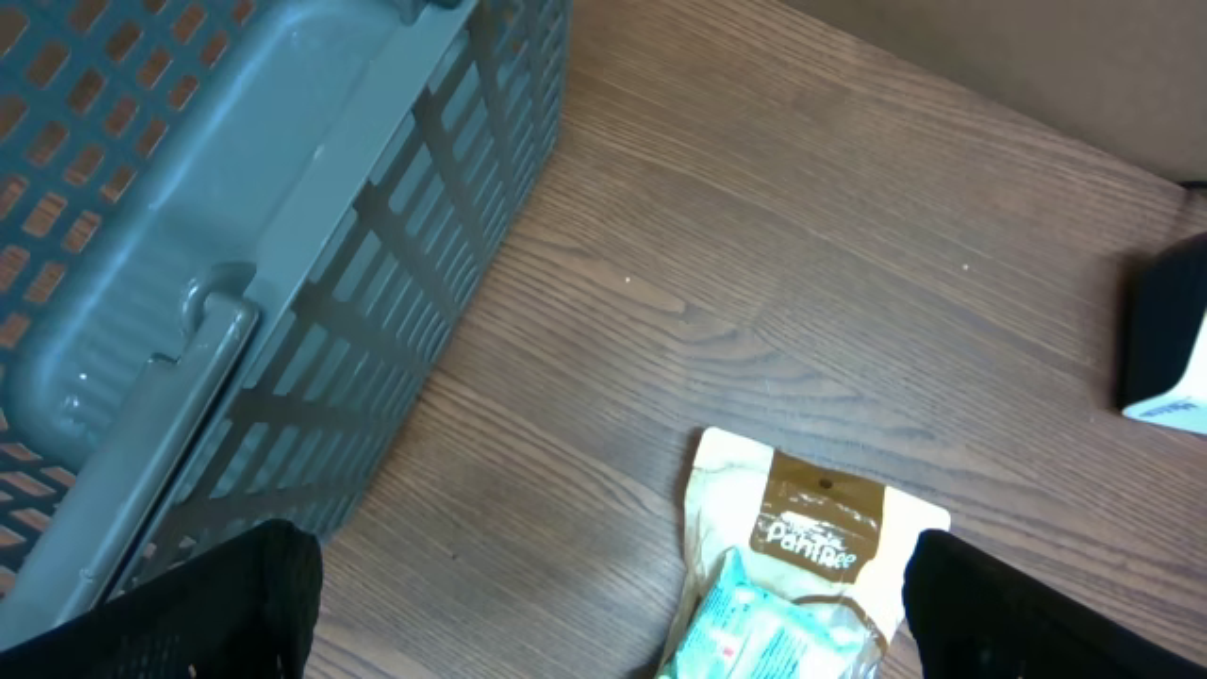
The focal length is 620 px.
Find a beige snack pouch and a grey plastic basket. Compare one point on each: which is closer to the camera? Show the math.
Beige snack pouch: at (794, 521), depth ≈ 35.7 cm
Grey plastic basket: at (274, 153), depth ≈ 42.8 cm
Depths: 35.7 < 42.8
Closer: beige snack pouch
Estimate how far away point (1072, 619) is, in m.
0.066
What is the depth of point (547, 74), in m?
0.316
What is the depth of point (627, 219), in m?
0.436
